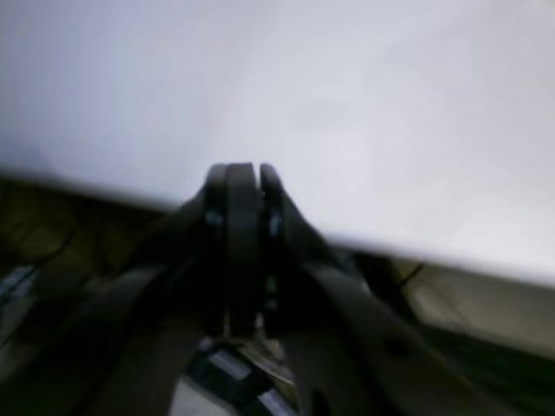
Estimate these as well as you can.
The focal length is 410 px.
| point x=175, y=52 z distance from camera | 21 centimeters. |
| point x=529, y=73 range from camera | 23 centimeters. |
| lens-to-point x=303, y=27 distance | 22 centimeters. |
